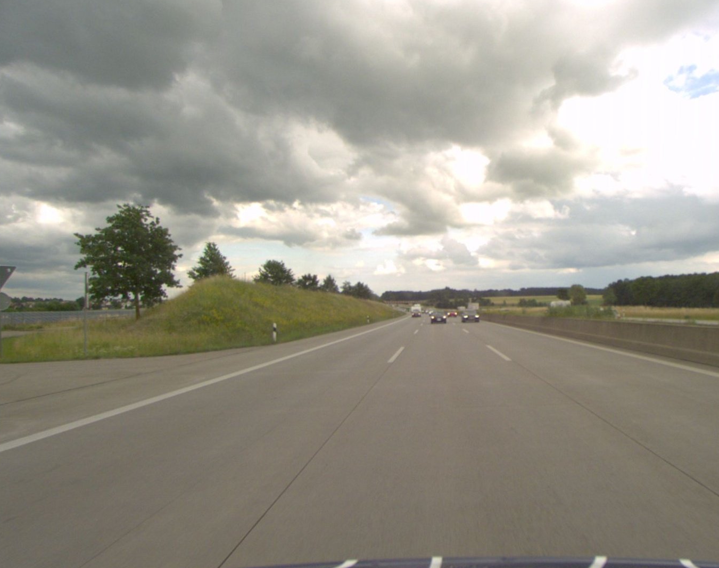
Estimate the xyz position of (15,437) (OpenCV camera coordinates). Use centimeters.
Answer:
(-488, 227, 782)

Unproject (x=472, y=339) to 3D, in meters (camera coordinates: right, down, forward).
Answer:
(5.76, 2.82, 23.49)

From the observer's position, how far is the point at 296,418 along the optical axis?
7893 mm

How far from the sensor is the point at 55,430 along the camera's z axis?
8.11 m

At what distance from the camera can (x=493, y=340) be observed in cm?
2230

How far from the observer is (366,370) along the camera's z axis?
13.5 m

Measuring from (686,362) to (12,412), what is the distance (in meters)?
14.9

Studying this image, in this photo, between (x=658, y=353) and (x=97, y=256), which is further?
(x=97, y=256)

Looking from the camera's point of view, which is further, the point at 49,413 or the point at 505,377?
the point at 505,377

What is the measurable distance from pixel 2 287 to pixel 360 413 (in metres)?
19.9

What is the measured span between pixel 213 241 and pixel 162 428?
6200 cm

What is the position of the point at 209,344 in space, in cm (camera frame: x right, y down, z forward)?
(-756, 325, 2696)

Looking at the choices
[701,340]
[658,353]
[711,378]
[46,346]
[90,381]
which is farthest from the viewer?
[46,346]

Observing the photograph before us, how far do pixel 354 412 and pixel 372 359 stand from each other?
28.6ft

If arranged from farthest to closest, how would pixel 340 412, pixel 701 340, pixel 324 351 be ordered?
pixel 324 351, pixel 701 340, pixel 340 412

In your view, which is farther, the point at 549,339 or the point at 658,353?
the point at 549,339

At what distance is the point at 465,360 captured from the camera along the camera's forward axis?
15.0 metres

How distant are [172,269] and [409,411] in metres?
40.3

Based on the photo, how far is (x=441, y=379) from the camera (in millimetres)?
10952

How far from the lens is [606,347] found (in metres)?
16.5

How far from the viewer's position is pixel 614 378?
32.9 ft

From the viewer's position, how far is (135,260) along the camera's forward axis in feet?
133

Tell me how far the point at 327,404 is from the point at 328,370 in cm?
519
